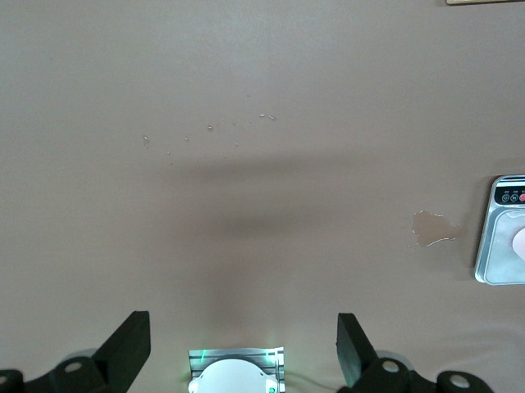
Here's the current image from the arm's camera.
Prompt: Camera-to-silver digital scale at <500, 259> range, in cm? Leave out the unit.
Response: 55.1

